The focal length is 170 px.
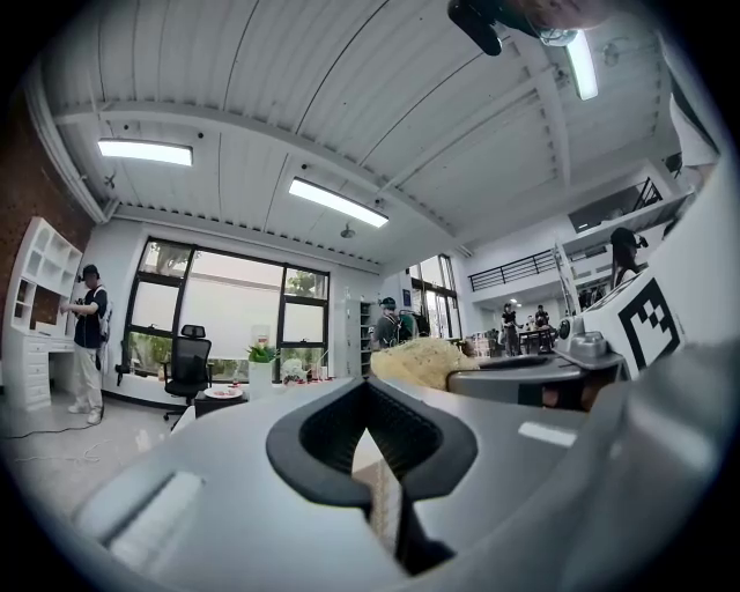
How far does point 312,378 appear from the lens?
276.4 cm

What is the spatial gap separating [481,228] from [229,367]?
465.2 cm

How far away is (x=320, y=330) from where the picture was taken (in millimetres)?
3372

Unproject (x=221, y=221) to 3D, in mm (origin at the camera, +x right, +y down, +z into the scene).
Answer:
(-2353, -1169, 2286)

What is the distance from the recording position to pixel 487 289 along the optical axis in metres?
5.343

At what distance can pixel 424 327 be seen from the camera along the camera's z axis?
13.705ft

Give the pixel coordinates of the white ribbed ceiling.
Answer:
[347, 105]

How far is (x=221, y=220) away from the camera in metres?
2.263

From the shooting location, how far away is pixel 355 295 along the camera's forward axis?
12.024 feet

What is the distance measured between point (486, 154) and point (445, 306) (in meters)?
5.203

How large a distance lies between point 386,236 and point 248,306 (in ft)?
9.009

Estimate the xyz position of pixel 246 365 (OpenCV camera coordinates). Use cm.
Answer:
(-191.9, 120.5, 241.6)

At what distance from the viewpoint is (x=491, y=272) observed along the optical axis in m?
5.225

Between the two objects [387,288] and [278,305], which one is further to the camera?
[387,288]

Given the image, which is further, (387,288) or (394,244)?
(387,288)

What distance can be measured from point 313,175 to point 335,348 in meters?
2.631

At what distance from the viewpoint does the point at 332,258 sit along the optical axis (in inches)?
136.11

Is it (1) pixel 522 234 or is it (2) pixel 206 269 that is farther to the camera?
(1) pixel 522 234
